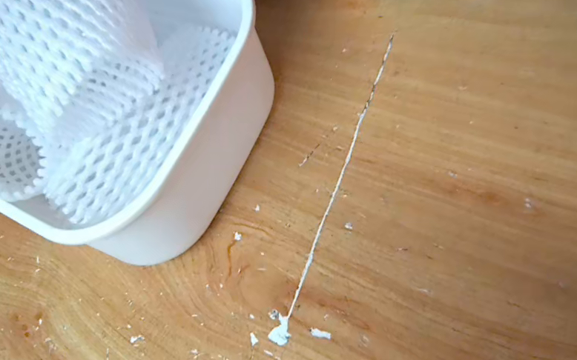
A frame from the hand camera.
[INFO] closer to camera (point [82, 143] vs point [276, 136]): Point [82, 143]
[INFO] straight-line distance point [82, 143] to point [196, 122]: 6.3 cm
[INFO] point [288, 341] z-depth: 23.8 cm
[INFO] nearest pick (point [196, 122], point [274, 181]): Point [196, 122]
